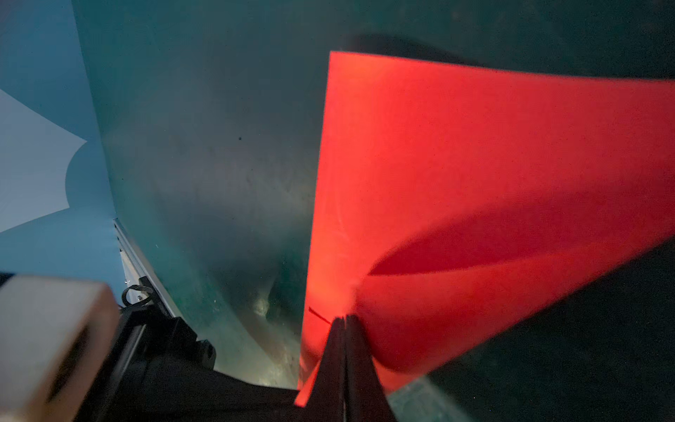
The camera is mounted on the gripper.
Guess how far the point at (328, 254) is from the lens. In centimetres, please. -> 10
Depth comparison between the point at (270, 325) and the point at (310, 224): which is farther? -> point at (270, 325)
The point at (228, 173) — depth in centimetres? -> 15
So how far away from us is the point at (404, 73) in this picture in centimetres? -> 7
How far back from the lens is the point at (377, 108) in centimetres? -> 8
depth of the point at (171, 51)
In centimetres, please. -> 17
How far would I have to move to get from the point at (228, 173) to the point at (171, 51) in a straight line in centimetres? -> 10
